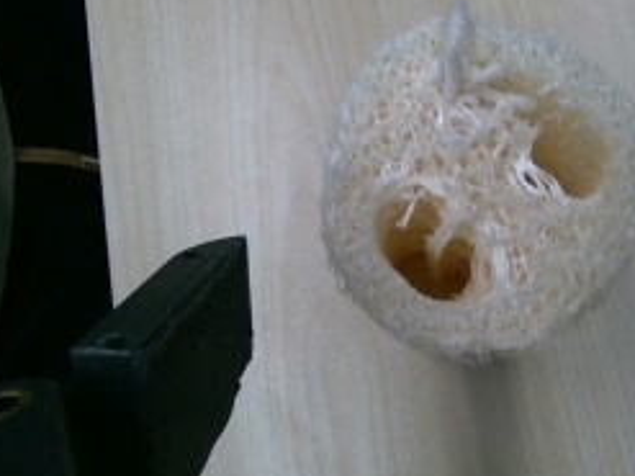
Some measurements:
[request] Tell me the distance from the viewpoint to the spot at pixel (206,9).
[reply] About 20.7 cm.
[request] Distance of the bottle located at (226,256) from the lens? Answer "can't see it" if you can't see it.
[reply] can't see it
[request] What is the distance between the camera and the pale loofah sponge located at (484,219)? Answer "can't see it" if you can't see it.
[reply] About 9.5 cm.
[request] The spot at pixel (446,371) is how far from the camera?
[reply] About 16.9 cm.
